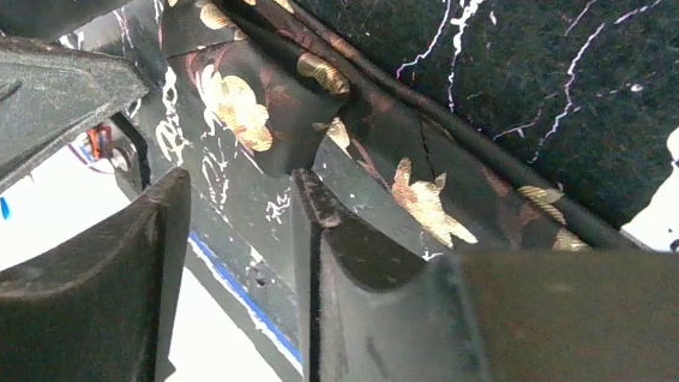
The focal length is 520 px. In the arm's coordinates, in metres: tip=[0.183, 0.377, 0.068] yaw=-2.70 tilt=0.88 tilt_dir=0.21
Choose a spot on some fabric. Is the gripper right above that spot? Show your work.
Fabric: pixel (290, 88)
Spot straight below the gripper: (278, 153)
Offset right in the image ≈ 0.000 m
Offset up in the image ≈ 0.022 m
Image right, in the arm's axes = (cos(yaw), sin(yaw)) = (cos(-2.70), sin(-2.70)) = (-0.904, -0.427)
Image up, in the arm's axes = (-sin(yaw), cos(yaw)) = (0.427, -0.904)
Move = offset right · image right + offset up · image up = 0.000 · (-0.904, -0.427) + 0.022 · (0.427, -0.904) = (0.009, -0.020) m
Target = tip + move = (0.183, 0.377) + (0.009, -0.020) = (0.192, 0.357) m
Distance to move = √(0.009² + (-0.020)²) = 0.022 m
Lined up (within 0.02 m)? 0.022 ≥ 0.02, so no
